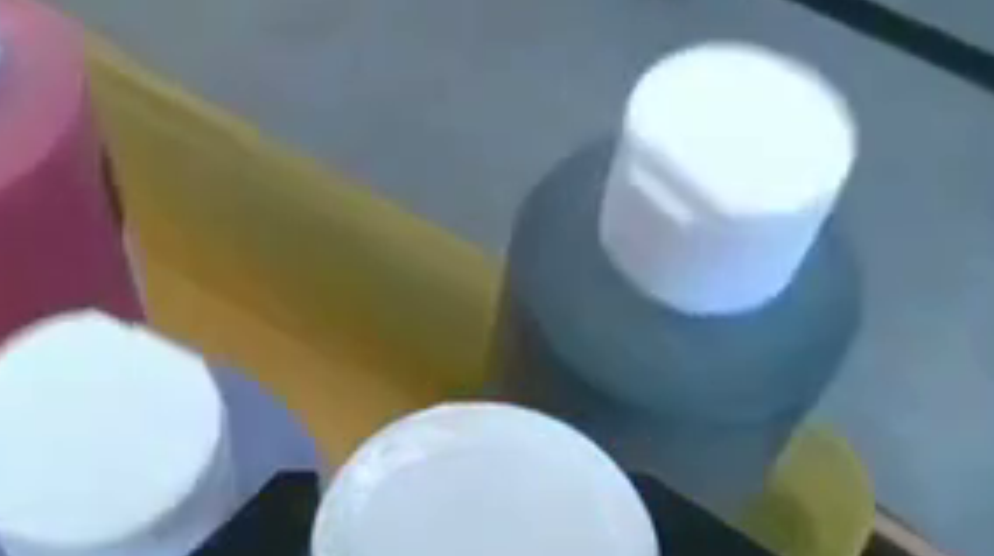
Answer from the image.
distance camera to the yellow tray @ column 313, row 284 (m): 0.292
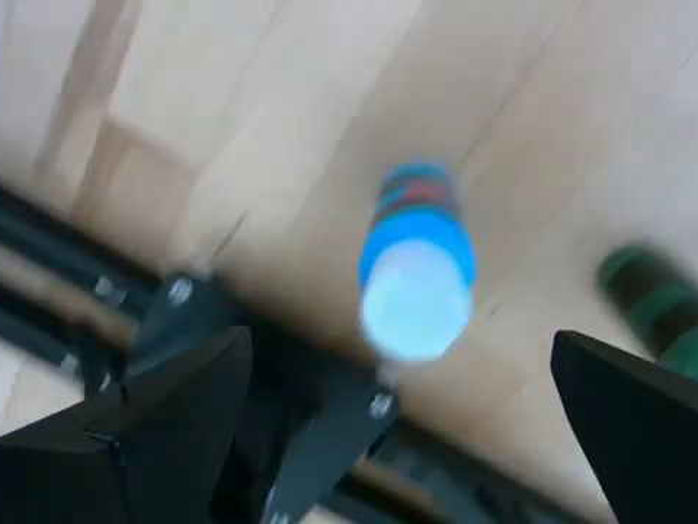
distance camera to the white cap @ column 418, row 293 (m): 0.116
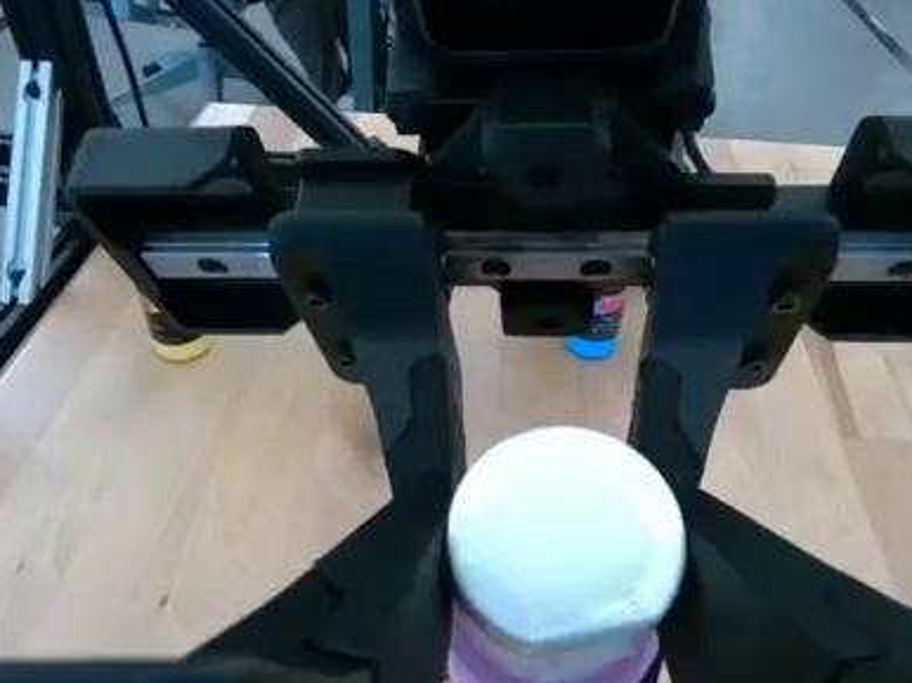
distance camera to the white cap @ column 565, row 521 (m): 0.086
